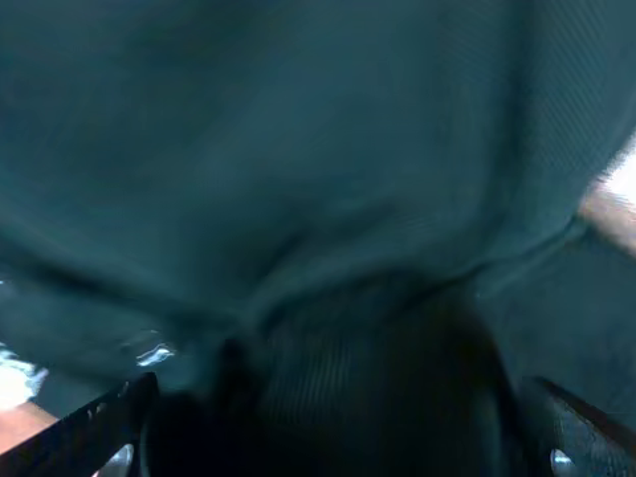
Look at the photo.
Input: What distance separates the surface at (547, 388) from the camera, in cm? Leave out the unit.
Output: 8.0
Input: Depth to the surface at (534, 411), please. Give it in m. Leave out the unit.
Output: 0.084
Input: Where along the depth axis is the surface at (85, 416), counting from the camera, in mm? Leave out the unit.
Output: 72
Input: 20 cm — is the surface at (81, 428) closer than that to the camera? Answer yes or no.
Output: yes
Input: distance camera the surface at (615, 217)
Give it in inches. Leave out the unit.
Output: 5.0
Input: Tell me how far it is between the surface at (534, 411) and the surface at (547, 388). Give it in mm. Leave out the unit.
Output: 7
